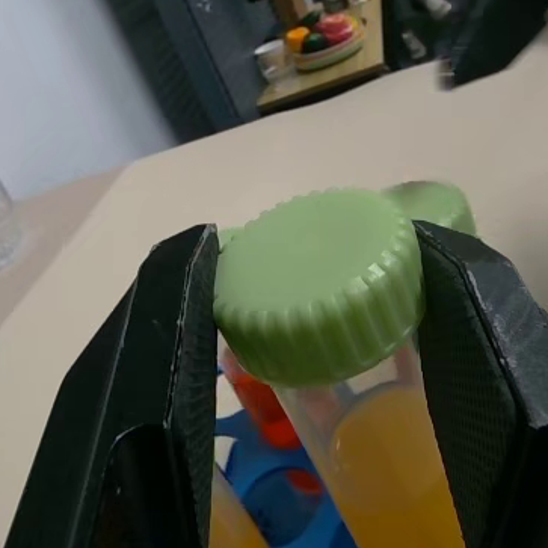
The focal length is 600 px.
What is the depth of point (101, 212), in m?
0.63
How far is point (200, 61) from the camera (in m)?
1.10
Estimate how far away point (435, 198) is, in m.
0.16
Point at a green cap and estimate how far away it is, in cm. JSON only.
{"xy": [320, 277], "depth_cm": 8.0}
